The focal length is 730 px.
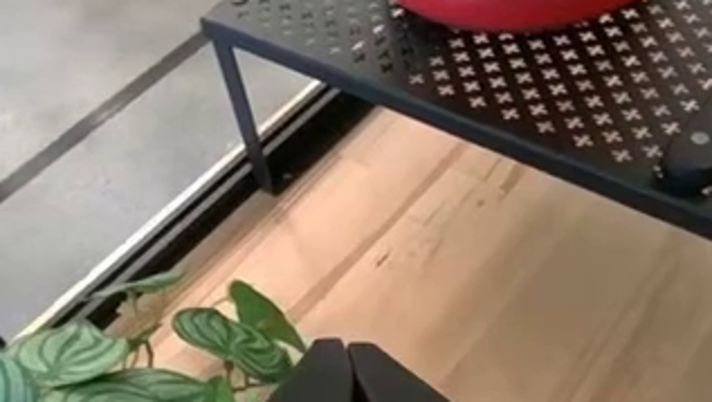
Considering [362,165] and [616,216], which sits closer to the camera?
[616,216]

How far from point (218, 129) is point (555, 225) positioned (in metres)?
1.566

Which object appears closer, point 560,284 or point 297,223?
point 560,284

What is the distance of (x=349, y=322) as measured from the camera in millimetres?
414

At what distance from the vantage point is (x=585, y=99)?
0.316 meters

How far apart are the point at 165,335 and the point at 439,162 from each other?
211 mm

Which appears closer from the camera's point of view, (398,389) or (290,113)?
(398,389)

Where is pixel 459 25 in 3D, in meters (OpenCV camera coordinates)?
(0.046, -0.080, 0.348)

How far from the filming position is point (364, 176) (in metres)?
0.493

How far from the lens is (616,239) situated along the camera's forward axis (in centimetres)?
43.3

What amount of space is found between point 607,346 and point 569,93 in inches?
5.65

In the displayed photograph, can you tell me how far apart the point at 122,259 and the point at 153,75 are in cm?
180.9

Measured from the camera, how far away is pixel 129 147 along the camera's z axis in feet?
6.322

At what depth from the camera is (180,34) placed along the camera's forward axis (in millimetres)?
2282

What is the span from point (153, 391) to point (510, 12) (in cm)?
21.8

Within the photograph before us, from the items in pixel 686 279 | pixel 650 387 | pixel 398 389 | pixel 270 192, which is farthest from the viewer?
pixel 270 192

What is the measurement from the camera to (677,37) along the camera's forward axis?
0.337 m

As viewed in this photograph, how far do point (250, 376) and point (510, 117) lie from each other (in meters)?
0.156

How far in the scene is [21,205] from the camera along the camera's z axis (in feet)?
5.949

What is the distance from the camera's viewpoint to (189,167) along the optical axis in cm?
183.2

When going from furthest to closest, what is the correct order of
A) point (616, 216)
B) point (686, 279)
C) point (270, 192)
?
point (270, 192) → point (616, 216) → point (686, 279)

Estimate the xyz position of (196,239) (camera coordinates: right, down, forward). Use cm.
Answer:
(-10.4, 2.5, 46.4)

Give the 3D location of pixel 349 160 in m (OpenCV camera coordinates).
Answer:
(-0.006, -0.027, 0.505)
